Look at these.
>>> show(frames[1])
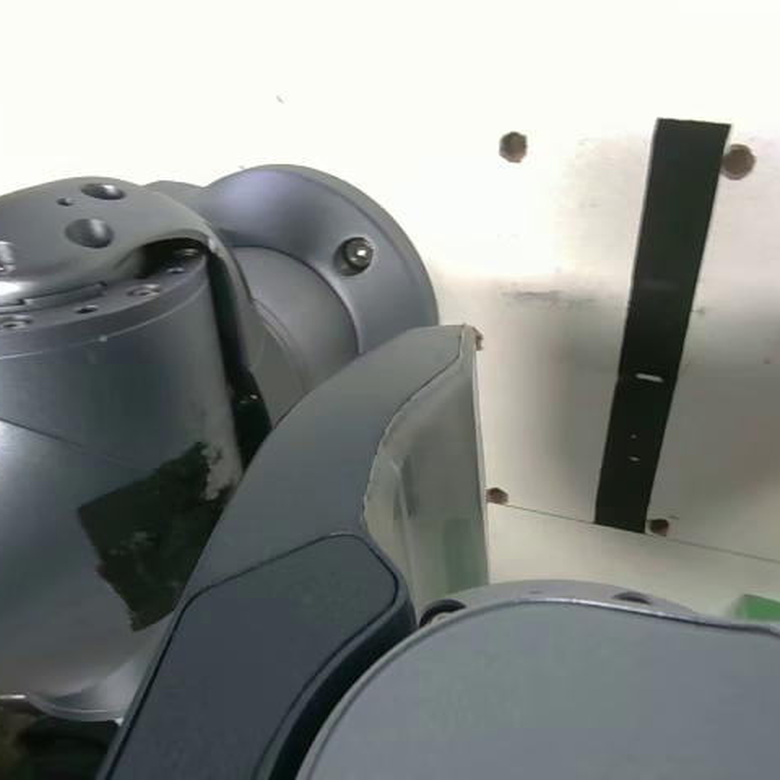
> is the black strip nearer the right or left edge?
right
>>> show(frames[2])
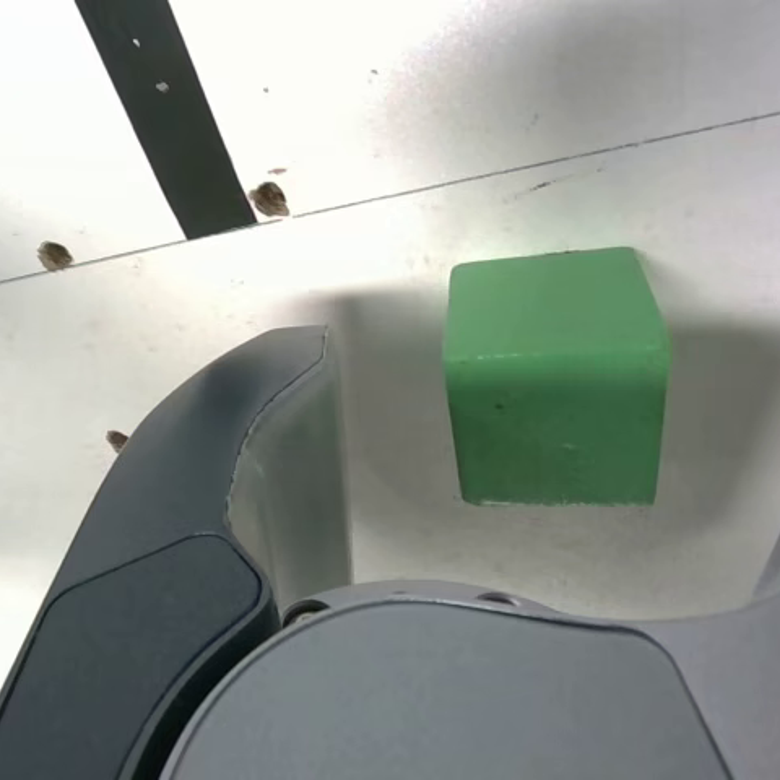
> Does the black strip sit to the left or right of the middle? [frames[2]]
left
